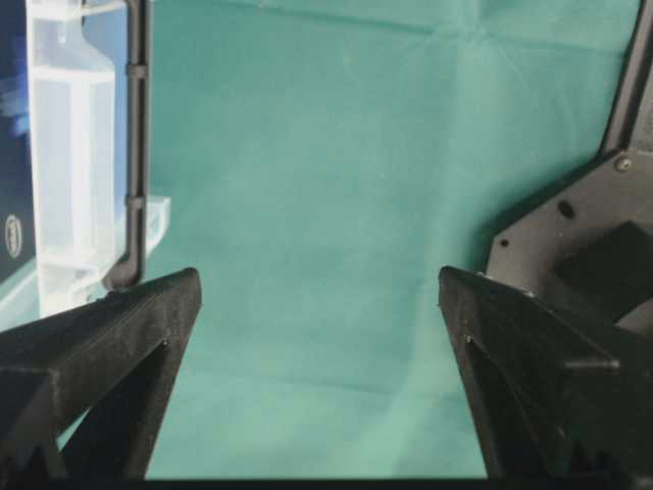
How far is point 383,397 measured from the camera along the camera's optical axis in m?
0.460

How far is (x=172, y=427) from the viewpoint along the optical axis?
47.7cm

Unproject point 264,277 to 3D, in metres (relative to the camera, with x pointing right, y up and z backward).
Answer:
(-0.037, -0.014, -0.427)

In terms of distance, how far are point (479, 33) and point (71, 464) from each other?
1.070 feet

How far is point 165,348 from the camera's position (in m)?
0.132

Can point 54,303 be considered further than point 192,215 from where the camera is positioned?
No

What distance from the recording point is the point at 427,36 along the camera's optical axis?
0.370m

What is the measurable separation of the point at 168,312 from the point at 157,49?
0.287 m

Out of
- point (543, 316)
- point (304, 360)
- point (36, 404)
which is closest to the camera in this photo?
point (36, 404)

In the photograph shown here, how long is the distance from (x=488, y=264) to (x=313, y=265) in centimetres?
10.9

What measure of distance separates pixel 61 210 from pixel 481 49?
0.245 m

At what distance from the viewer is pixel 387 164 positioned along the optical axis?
0.397 m

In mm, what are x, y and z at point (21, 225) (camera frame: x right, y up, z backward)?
(-146, 15, -322)

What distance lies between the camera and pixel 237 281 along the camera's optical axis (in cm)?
42.9

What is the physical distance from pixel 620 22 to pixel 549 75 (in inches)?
1.77

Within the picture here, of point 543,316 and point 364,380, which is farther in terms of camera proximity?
point 364,380

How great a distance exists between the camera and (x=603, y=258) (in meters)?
0.387

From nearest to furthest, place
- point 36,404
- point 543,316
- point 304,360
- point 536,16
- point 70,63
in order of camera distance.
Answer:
point 36,404
point 543,316
point 70,63
point 536,16
point 304,360

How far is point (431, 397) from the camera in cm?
45.8

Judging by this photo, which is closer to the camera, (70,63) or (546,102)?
(70,63)

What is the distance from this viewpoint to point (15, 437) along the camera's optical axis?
78 mm

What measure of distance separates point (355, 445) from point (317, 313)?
0.110m

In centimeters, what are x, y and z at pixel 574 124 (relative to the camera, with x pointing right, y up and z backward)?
(14.6, 7.6, -38.3)
